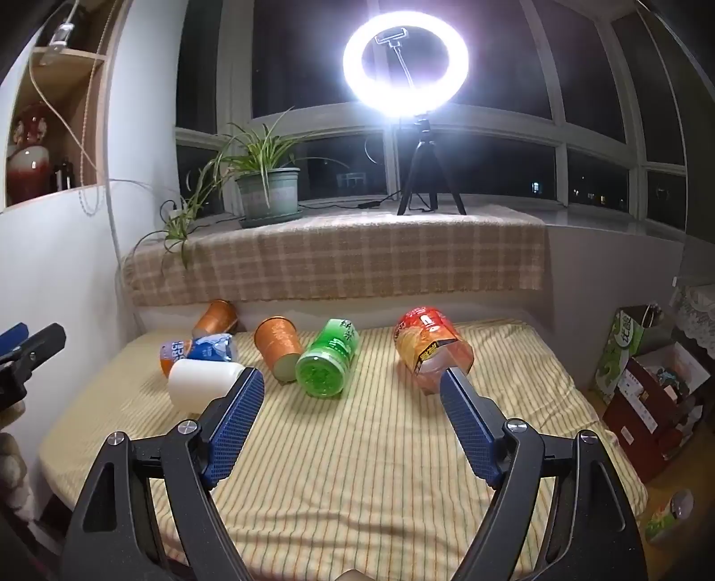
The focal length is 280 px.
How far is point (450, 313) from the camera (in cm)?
48.5
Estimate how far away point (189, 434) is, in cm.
6.5
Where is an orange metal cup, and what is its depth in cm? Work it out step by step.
Position in the image: (276, 342)
Opposite edges: (264, 359), (298, 339)
Apparent size = √((298 − 264)² + (359 − 339)²) = 39 px
True size ≈ 5.6 cm
Distance = focal length × true size ÷ apparent size = 280 × 5.6 ÷ 39 = 40.2 cm
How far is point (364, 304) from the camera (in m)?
0.490
